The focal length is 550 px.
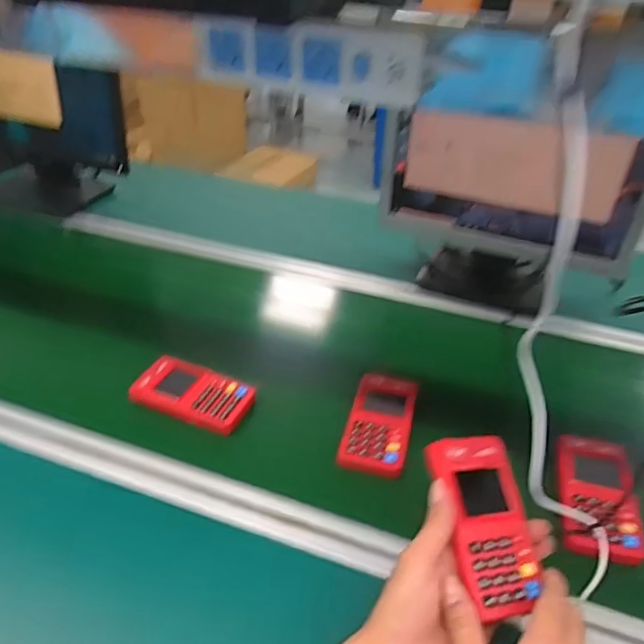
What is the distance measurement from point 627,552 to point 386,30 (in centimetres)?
50.1

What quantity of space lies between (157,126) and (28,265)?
910mm

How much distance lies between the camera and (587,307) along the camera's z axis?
39.53 inches

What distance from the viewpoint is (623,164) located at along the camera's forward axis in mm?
678

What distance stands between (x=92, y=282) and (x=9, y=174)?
281 millimetres

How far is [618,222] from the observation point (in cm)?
73.0

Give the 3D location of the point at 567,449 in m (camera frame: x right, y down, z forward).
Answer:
(0.267, 0.138, 0.596)

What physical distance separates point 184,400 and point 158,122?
5.577 feet

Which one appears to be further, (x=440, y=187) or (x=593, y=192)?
(x=440, y=187)

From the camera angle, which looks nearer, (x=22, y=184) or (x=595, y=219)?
(x=595, y=219)

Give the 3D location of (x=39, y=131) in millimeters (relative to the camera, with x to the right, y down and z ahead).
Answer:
(-512, -345, 1004)

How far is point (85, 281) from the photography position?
1272mm

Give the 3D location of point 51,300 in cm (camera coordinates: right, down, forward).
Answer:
(-67.7, -5.3, 138.6)

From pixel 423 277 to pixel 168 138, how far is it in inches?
61.24

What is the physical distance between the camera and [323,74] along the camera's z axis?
1.424 ft

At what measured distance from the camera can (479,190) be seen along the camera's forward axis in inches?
30.69

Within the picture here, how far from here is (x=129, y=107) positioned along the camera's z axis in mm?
2008

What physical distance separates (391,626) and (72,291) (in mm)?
1166

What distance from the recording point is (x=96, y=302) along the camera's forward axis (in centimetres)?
129.6

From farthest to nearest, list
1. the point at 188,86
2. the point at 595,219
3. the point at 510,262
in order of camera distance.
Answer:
the point at 188,86
the point at 510,262
the point at 595,219

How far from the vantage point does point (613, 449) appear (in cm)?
56.3

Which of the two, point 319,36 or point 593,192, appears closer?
point 319,36

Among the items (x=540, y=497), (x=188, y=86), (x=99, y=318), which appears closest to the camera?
(x=540, y=497)
